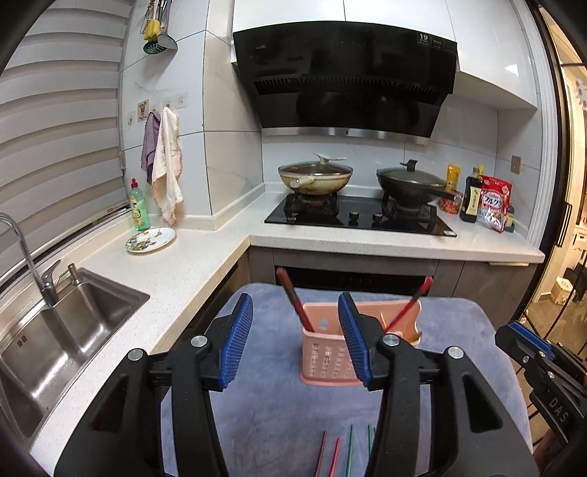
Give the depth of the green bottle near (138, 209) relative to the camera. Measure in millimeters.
It's roughly 768 mm from the lens.
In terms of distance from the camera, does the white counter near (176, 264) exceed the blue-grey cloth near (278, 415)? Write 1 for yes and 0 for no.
1
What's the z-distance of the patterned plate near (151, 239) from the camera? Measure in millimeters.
Close to 702 mm.
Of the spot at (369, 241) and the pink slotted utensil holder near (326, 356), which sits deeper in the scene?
The spot at (369, 241) lies farther out.
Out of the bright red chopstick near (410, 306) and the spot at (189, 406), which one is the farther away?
The bright red chopstick near (410, 306), by depth.
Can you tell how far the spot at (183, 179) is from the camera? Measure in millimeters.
About 728 mm from the camera.
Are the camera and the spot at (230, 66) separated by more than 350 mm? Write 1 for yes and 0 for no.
1
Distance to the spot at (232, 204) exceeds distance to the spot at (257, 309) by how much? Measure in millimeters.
Estimated 396 mm.
